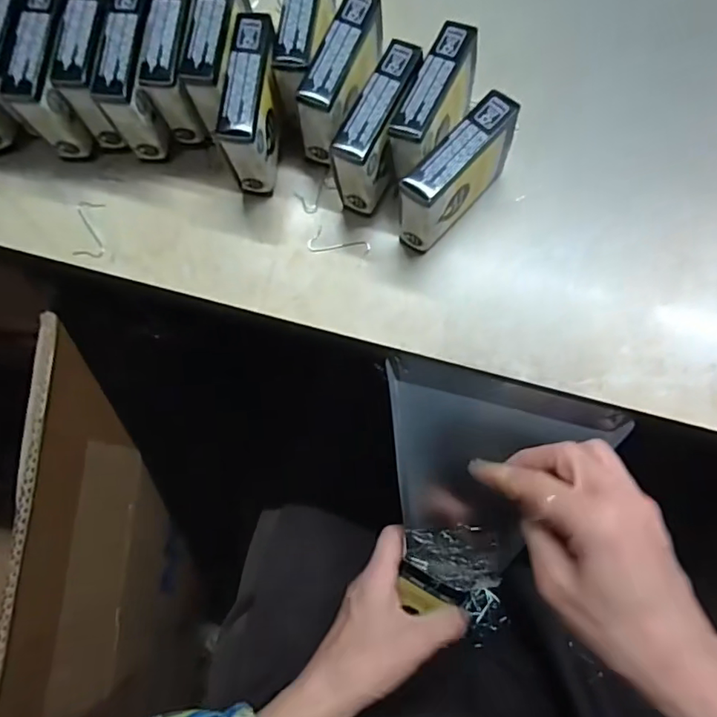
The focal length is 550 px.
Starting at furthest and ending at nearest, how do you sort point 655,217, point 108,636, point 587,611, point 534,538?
point 108,636 > point 655,217 > point 534,538 > point 587,611

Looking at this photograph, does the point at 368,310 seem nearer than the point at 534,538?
No

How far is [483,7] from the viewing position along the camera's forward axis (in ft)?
1.267

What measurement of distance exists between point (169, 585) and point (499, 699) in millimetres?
364

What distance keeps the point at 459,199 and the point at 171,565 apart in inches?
19.79

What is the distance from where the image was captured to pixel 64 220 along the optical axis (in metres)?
0.347

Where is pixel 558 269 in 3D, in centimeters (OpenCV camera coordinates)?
(12.1, -5.2, 32.8)

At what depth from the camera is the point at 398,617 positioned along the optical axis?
0.340m

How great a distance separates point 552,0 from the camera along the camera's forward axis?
1.256ft

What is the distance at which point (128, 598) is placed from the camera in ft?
1.590

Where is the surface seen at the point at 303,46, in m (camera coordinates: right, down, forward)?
(-0.028, -0.162, 0.305)

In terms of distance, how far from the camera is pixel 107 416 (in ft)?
1.460

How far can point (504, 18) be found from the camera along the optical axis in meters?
0.383

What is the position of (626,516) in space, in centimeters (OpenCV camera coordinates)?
(12.4, 7.4, 24.4)

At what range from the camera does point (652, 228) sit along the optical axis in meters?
0.334

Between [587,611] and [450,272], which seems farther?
[450,272]

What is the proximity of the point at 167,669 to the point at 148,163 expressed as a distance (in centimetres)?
53.6

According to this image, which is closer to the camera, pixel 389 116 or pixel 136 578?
pixel 389 116

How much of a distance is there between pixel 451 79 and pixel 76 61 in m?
0.195

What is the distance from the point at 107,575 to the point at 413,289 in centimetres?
34.3

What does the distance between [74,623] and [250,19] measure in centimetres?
41.3

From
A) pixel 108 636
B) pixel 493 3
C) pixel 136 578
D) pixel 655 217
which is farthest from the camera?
pixel 136 578

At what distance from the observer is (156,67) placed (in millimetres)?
304
